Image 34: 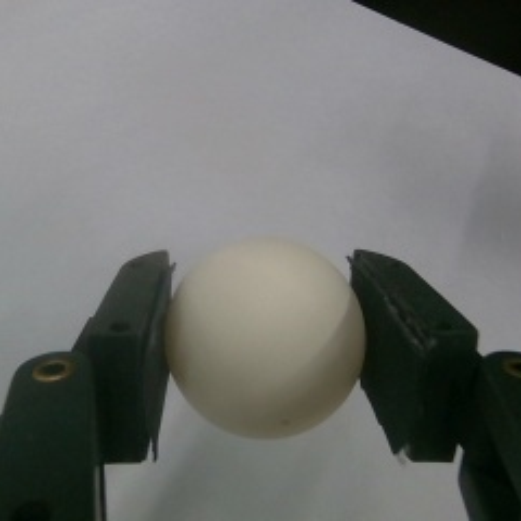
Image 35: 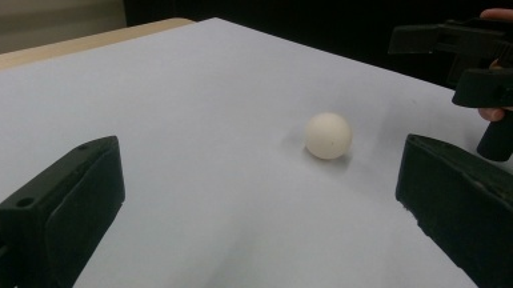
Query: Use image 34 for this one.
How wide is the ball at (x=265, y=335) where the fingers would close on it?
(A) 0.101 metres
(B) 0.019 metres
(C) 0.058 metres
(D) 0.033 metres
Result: (D) 0.033 metres
